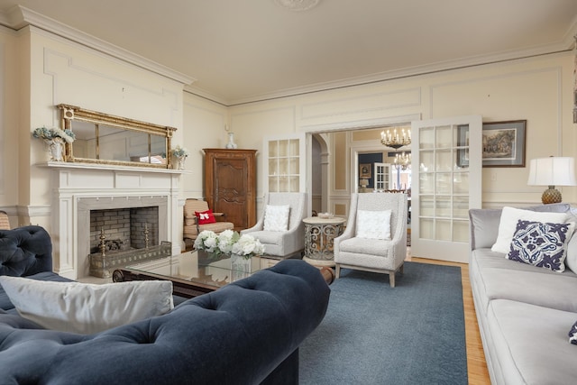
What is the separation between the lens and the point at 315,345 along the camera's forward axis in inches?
79.4

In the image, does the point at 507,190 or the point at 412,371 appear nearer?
the point at 412,371

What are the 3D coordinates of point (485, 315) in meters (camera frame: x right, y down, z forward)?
(1.03, 0.64, 1.68)

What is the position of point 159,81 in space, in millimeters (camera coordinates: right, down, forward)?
(-1874, -1606, 4629)

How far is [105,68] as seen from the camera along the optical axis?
3.95m

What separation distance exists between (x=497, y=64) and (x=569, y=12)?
3.37 feet

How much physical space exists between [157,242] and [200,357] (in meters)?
4.37

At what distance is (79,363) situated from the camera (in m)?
0.49

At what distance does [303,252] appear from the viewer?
4566 millimetres

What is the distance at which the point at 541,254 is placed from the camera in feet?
7.37

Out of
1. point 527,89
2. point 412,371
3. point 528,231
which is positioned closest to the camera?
point 412,371

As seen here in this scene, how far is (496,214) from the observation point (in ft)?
9.62

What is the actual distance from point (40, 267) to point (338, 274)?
8.70ft

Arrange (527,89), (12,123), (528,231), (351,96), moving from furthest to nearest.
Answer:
(351,96)
(527,89)
(12,123)
(528,231)

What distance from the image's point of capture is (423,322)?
92.9 inches

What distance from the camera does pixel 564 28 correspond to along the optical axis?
351cm

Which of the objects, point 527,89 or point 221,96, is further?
point 221,96

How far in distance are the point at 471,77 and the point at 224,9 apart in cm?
335

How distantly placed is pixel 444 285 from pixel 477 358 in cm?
145

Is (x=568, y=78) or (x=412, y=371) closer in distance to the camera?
(x=412, y=371)

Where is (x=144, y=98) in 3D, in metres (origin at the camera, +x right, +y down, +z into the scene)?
(-1.99, -1.30, 4.43)

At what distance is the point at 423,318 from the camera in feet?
7.95

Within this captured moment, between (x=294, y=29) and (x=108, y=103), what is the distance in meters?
2.45
